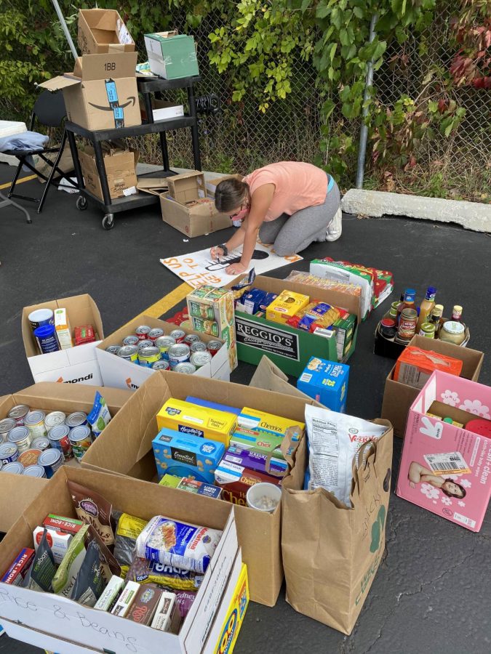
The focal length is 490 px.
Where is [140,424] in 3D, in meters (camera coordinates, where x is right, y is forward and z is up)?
(-0.48, 2.22, -0.44)

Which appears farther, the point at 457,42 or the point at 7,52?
the point at 7,52

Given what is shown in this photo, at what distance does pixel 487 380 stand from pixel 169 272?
8.77 ft

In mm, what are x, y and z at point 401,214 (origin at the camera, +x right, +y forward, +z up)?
(1616, 5086, 1167)

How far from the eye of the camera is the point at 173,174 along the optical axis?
6031mm

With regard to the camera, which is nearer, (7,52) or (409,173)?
(409,173)

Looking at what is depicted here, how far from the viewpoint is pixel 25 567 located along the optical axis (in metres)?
1.58

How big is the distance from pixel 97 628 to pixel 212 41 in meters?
6.08

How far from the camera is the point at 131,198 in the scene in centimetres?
522

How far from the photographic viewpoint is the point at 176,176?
5012mm

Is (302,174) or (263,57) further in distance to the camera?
(263,57)

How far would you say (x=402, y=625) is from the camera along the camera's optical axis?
1.83m

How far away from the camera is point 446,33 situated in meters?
4.96

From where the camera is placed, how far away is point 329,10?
4.48 m

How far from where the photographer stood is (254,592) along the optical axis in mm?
1890

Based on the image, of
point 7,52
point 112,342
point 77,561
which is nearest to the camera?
point 77,561

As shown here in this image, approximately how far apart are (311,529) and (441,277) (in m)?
3.00

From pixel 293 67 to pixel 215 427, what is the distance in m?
5.21

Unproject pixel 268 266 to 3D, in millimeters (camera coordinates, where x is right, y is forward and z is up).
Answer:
(204, 4293, 532)

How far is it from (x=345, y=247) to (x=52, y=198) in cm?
372

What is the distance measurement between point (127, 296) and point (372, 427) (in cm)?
272

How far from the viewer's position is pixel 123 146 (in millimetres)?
5410

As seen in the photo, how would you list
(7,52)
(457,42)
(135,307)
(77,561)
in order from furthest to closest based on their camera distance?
(7,52) → (457,42) → (135,307) → (77,561)
